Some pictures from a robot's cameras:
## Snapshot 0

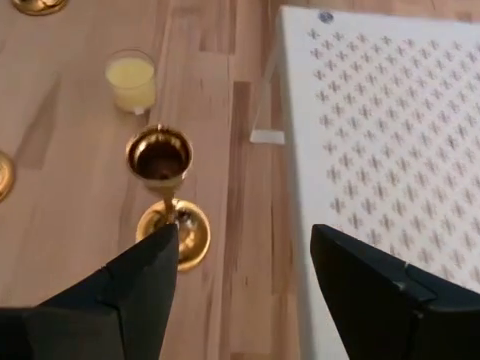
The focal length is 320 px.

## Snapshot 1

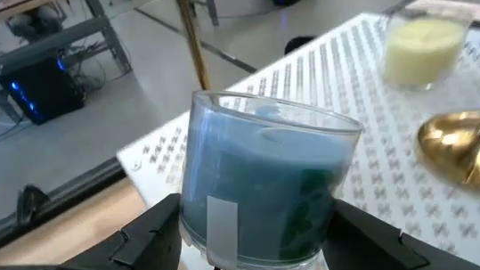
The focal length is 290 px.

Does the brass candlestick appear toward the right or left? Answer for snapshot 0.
left
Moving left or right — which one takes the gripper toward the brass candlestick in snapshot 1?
right
